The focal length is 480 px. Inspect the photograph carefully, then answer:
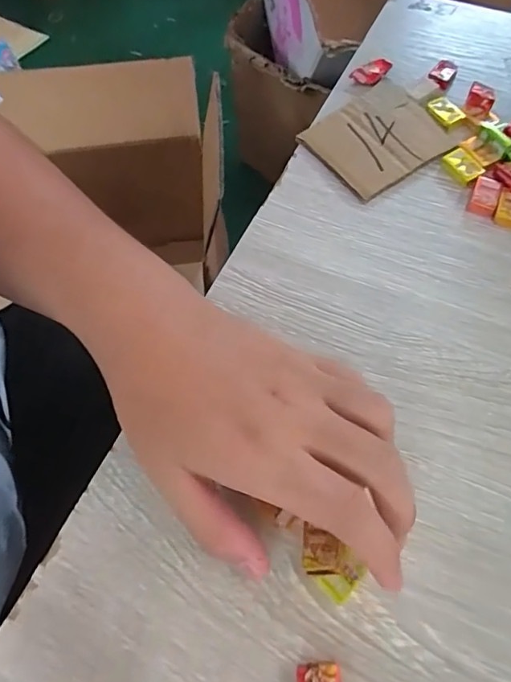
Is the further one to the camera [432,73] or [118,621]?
[432,73]

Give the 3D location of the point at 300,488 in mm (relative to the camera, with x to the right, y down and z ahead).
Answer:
(18, 55, 190)

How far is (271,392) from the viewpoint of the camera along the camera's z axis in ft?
0.686

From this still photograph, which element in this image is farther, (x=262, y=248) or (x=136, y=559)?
(x=262, y=248)

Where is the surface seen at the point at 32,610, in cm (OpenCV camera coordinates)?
(-9.6, 11.6, 23.1)

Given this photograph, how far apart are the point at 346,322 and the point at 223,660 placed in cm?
17.0

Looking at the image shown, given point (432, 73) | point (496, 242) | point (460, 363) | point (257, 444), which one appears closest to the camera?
point (257, 444)

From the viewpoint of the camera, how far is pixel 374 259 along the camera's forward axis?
0.972ft

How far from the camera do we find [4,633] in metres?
0.229

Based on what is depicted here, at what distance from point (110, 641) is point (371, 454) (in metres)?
0.138

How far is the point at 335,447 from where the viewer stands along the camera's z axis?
0.658 feet

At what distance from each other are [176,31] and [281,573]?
68.66 inches

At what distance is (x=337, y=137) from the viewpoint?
33.5cm

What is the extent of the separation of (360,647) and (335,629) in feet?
0.039

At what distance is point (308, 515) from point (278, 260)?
0.162 meters

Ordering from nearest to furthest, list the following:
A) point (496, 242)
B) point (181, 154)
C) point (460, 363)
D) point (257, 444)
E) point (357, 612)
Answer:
point (257, 444) < point (357, 612) < point (460, 363) < point (496, 242) < point (181, 154)

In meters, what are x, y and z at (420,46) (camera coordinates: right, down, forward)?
(0.141, -0.251, 0.379)

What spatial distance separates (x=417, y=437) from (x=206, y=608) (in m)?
0.126

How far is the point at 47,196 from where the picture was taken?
0.283 m

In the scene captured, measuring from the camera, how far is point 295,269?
29.8 cm

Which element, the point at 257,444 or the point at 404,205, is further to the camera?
the point at 404,205

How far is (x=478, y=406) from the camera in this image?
253mm

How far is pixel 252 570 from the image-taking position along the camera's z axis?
0.217 m
